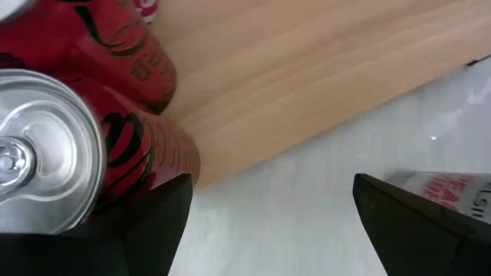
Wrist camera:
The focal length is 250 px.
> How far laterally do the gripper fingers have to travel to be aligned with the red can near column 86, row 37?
That's 2.6 in to the left.
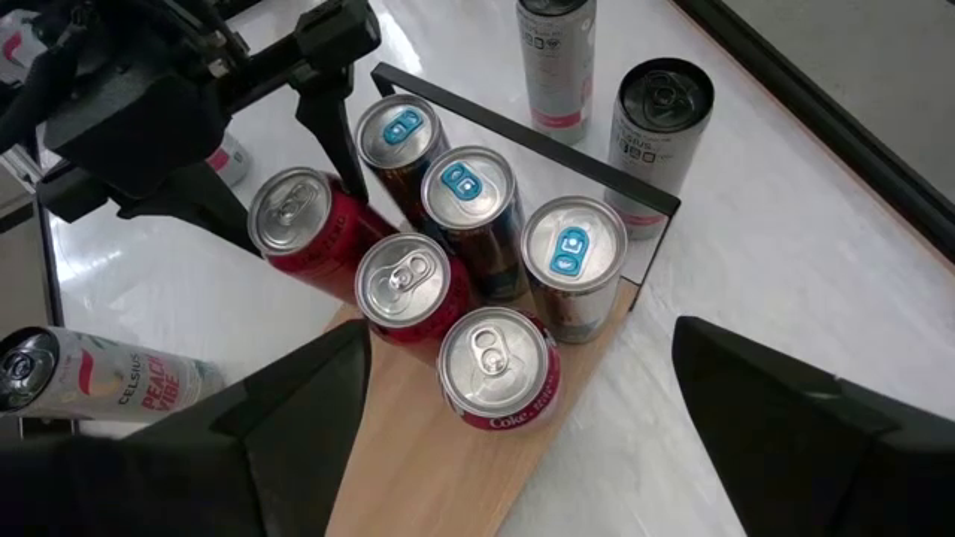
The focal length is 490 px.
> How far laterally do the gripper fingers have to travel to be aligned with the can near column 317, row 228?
That's 3.8 in to the left.
